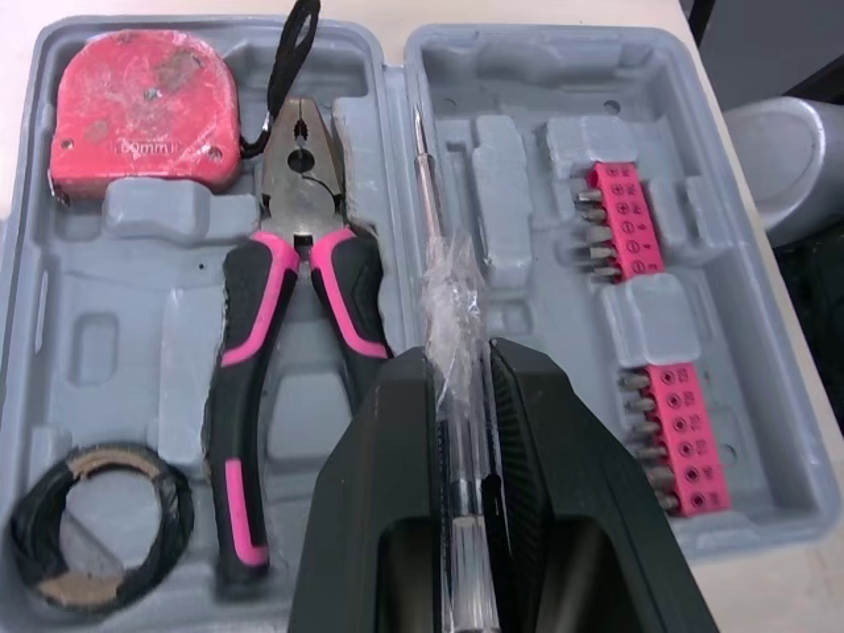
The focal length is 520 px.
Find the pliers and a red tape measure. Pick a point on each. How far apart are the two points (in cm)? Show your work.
Pliers: pixel (297, 251), depth ≈ 17.2 cm
Red tape measure: pixel (143, 112), depth ≈ 17.4 cm
Offset in the image plane ≈ 7.2 cm
Depth offset = 17.4 - 17.2 = 0.2 cm
Straight-line distance = sqrt(offset in the image plane^2 + depth offset^2) = sqrt(7.2^2 + 0.2^2) = 7.2 cm
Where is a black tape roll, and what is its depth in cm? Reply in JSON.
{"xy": [99, 528], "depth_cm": 14.5}
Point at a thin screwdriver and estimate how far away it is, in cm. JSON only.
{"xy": [427, 199], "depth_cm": 13.5}
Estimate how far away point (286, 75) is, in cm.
18.7
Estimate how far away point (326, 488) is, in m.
0.064
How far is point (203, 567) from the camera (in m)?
0.141
